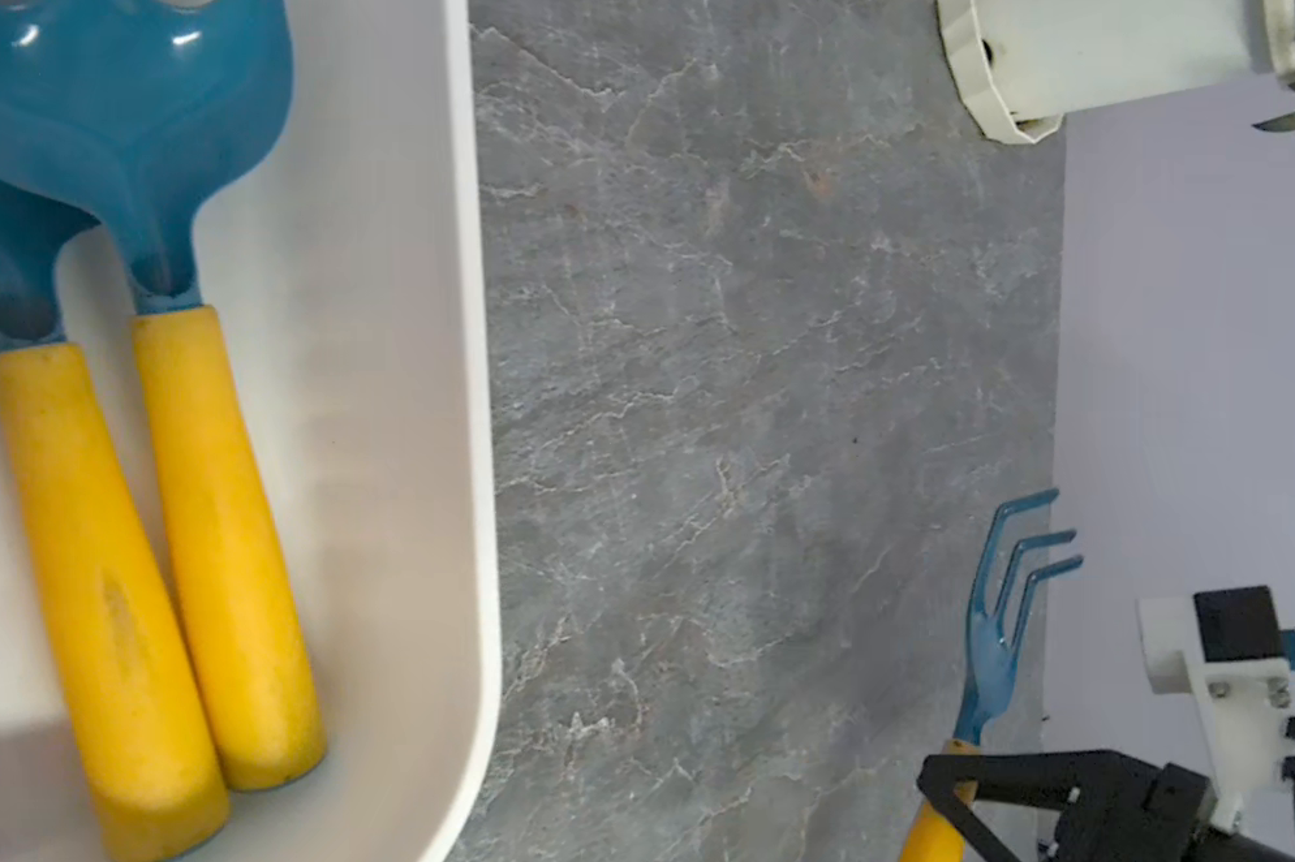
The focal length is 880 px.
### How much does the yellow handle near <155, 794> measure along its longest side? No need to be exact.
around 10 cm

